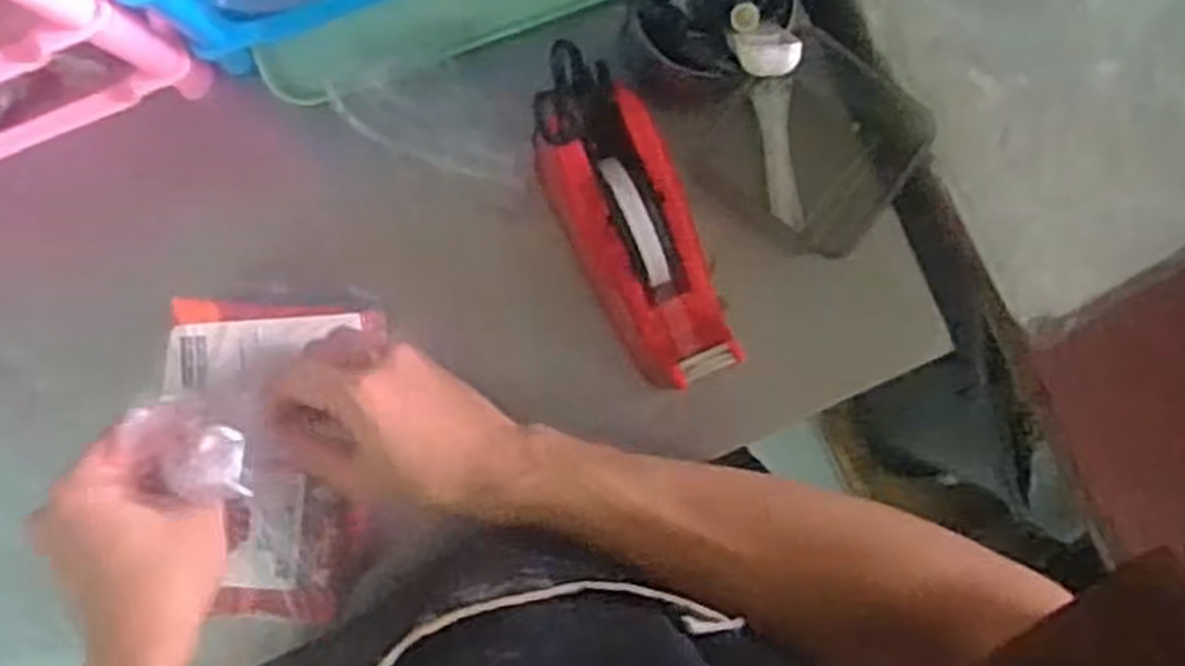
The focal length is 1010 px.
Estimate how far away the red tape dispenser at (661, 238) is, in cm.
63.6
